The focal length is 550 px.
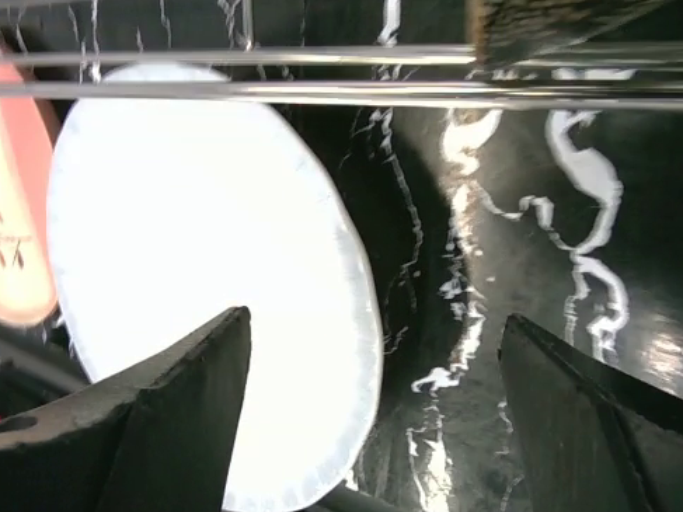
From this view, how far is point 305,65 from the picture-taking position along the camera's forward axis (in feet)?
0.76

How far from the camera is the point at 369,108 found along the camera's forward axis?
219 millimetres

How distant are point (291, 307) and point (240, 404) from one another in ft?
0.36

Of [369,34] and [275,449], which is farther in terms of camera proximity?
[275,449]

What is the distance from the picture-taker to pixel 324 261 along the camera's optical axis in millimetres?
221

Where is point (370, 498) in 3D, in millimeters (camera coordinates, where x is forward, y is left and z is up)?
(275, -15, -122)

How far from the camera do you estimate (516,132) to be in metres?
0.19

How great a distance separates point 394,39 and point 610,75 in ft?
0.26

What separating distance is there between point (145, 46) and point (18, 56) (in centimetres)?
9.0

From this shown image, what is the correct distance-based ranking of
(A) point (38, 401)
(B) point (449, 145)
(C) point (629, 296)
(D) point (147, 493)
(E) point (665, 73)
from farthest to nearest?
(A) point (38, 401)
(B) point (449, 145)
(C) point (629, 296)
(E) point (665, 73)
(D) point (147, 493)

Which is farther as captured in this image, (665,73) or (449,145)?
(449,145)

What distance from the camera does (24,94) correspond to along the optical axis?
1.098 ft

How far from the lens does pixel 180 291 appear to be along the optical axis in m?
0.29

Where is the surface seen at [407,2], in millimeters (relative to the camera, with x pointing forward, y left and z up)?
(199, -24, 93)

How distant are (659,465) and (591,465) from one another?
0.071 feet

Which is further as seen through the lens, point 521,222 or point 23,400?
point 23,400

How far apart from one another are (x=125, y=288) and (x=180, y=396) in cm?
22.3

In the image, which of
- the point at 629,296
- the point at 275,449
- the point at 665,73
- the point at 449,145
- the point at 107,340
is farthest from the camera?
the point at 107,340

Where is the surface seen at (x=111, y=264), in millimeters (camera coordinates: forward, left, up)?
(297, 121, -4)

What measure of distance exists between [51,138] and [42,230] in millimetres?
72

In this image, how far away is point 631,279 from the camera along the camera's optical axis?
0.588 ft

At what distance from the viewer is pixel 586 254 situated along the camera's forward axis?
7.29 inches

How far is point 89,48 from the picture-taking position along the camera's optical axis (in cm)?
30.8
